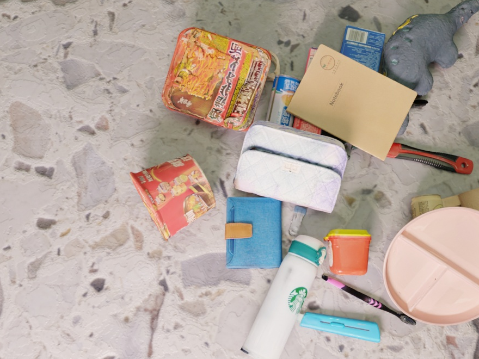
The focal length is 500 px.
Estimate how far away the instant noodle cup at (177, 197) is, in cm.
88.9
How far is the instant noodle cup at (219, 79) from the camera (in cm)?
96.0
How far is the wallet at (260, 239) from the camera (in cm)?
92.1
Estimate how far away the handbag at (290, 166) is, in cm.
90.7
